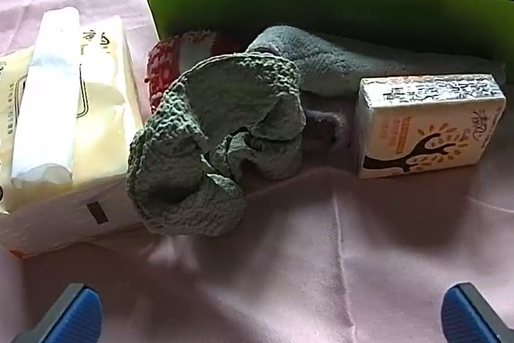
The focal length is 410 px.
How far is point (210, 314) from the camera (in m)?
0.176
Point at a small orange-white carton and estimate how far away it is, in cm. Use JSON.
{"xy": [427, 122], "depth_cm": 18.1}
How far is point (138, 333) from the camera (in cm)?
17.0
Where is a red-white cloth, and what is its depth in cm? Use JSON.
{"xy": [175, 55], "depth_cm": 21.3}
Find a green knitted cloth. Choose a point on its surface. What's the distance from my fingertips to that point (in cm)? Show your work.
Where the fingertips would meet: pixel (275, 277), depth ≈ 13.1 cm
Green knitted cloth: pixel (207, 138), depth ≈ 16.9 cm
Forward = object depth − fingertip depth = 16.9 − 13.1 = 3.8 cm
Right of the fingertips ≈ -2.8 cm
Down from the fingertips ≈ -4.8 cm
Total distance = √(forward² + right² + down²) = √(3.8² + (-2.8)² + (-4.8)²) = 6.7 cm
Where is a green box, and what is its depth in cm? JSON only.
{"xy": [360, 12], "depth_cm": 21.5}
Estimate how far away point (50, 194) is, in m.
0.154
